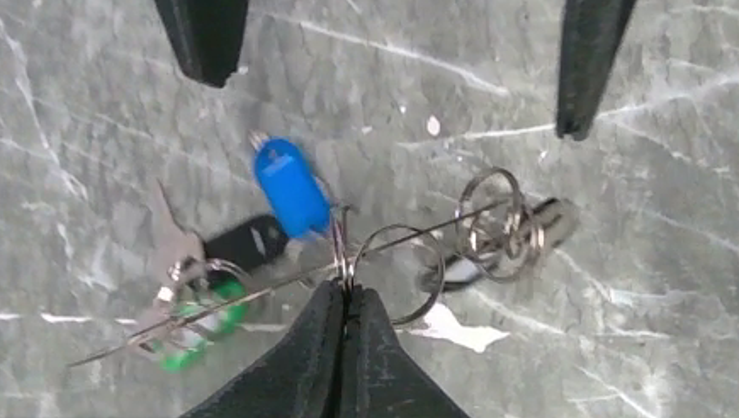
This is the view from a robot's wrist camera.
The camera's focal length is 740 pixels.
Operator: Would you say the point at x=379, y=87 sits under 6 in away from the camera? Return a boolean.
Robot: False
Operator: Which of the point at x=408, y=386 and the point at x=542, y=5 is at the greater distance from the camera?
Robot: The point at x=542, y=5.
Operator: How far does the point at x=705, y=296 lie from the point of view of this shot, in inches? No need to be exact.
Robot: 10 in.
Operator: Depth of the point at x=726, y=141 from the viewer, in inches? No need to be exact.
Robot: 11 in.
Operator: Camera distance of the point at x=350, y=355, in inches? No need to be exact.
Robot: 4 in.
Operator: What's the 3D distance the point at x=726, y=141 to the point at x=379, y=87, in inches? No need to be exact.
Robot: 5 in.
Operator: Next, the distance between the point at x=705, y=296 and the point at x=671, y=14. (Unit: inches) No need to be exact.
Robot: 4 in.
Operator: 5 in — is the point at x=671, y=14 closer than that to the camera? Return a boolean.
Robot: False
